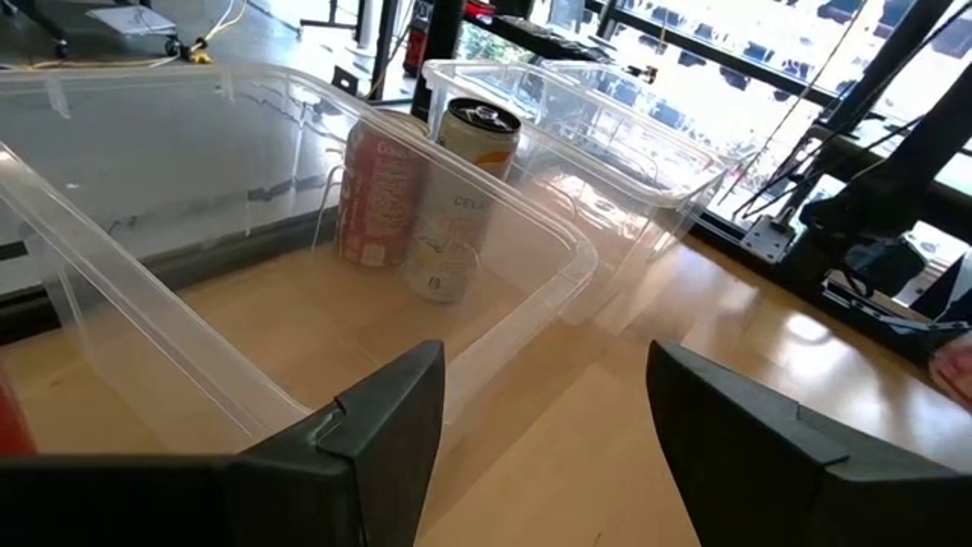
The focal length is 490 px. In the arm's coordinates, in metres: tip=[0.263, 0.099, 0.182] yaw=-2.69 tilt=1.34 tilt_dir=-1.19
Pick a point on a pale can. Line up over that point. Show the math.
Pale can: at (456, 198)
Spot straight below the gripper: below the picture
Offset right in the picture ≈ -0.015 m
Offset up in the picture ≈ 0.212 m
Picture right, in the arm's axes = (cos(yaw), sin(yaw)) = (cos(-2.69), sin(-2.69)) = (-0.900, -0.436)
Picture up, in the arm's axes = (-sin(yaw), cos(yaw)) = (0.436, -0.900)
Move = offset right × picture right + offset up × picture up = -0.015 × (-0.900, -0.436) + 0.212 × (0.436, -0.900) = (0.106, -0.184) m
Target = tip + move = (0.263, 0.099) + (0.106, -0.184) = (0.369, -0.085) m
Length of the move = √(0.106² + (-0.184)²) = 0.212 m
Already lined up (within 0.02 m)? 0.212 ≥ 0.02, so no
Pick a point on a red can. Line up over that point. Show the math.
Red can: at (380, 190)
Spot straight below the gripper: below the picture
Offset right in the picture ≈ -0.069 m
Offset up in the picture ≈ 0.261 m
Picture right, in the arm's axes = (cos(yaw), sin(yaw)) = (cos(-2.69), sin(-2.69)) = (-0.900, -0.436)
Picture up, in the arm's axes = (-sin(yaw), cos(yaw)) = (0.436, -0.900)
Move = offset right × picture right + offset up × picture up = -0.069 × (-0.900, -0.436) + 0.261 × (0.436, -0.900) = (0.176, -0.205) m
Target = tip + move = (0.263, 0.099) + (0.176, -0.205) = (0.439, -0.106) m
Length of the move = √(0.176² + (-0.205)²) = 0.270 m
Already lined up (within 0.02 m)? 0.270 ≥ 0.02, so no
